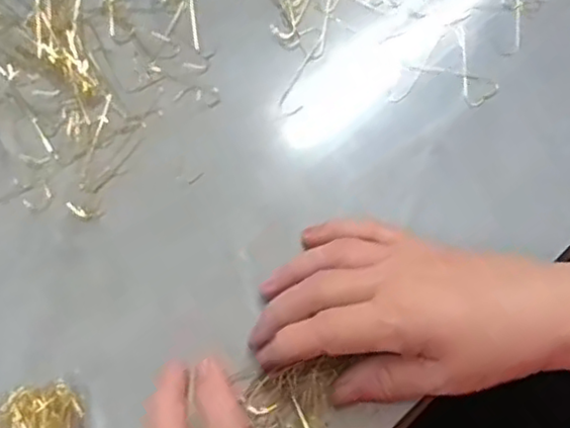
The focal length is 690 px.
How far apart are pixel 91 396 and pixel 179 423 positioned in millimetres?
76

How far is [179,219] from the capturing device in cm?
39.9

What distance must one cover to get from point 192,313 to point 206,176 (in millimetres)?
79

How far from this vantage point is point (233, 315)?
1.225 ft

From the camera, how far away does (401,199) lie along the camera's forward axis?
384mm

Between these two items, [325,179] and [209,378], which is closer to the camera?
[209,378]

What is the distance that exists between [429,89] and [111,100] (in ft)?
0.620

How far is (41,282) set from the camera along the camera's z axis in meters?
0.394

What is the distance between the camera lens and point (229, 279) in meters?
0.382

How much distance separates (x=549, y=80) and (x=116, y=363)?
300mm

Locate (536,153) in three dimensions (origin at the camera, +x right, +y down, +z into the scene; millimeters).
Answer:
(151, -36, 395)

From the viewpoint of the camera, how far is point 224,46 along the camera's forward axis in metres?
0.438

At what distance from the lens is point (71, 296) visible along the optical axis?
388mm

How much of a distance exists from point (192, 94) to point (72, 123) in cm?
7.1

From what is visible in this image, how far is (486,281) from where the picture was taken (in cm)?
32.2

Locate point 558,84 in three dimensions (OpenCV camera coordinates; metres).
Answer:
(0.172, -0.081, 0.411)

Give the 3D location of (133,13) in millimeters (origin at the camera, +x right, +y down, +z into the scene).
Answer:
(-92, -126, 457)

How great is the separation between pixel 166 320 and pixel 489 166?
0.200m

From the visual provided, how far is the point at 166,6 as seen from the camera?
456mm

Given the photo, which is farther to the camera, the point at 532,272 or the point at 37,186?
the point at 37,186
